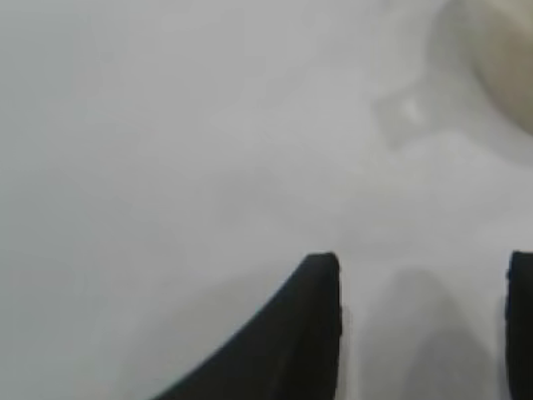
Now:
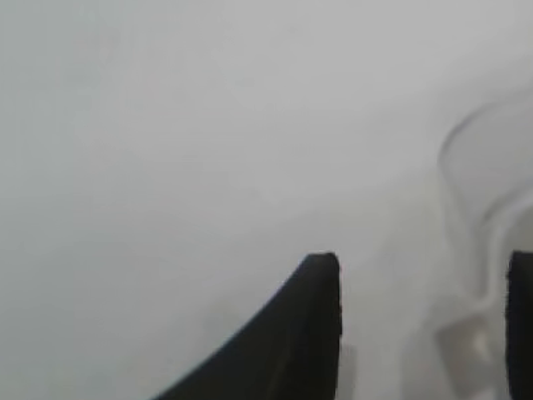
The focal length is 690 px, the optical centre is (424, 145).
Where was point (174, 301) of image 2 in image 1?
[135, 109]
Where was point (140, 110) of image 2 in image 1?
out of view
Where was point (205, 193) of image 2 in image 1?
[158, 19]
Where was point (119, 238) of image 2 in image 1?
[79, 61]
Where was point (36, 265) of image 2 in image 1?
[2, 87]
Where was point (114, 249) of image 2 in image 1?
[75, 70]
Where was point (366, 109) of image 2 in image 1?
out of view
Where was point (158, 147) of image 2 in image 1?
out of view
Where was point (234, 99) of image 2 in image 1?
out of view
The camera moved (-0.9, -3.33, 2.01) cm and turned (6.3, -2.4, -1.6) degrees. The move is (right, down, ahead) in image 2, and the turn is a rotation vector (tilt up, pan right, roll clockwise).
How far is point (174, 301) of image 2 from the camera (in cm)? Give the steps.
Same point in image 1: (135, 109)
Lens distortion: small
Corrected for the turn = (135, 109) rotated by (-6.3, 2.4, 1.6) degrees = (169, 177)
Disparity in y = 177 - 301 = -124 px
Pixels from centre = 177 - 145 = 32 px
Depth = (focal length * move down - pixels from centre * move ahead) / disparity = (690 * (-3.33) - 32 * 2.01) / (-124) = (-2297.7 - 64.32) / (-124) = -2362.02 / (-124) = 19.0 cm
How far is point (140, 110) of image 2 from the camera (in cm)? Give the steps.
Same point in image 1: out of view, so can't triangulate
Depth by eye: about 24.4 cm
